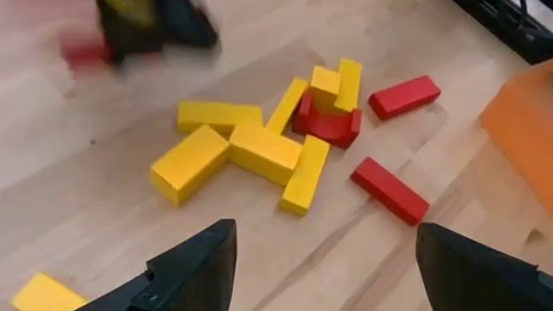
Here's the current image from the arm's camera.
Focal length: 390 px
Input: Would the centre of the photo get closer to the red block located at (373, 177) if the red block located at (373, 177) were nudged slightly rightward?
Output: no
Input: If this photo were mirrored left to right, would the red block located at (373, 177) end up on the right half?
Output: no
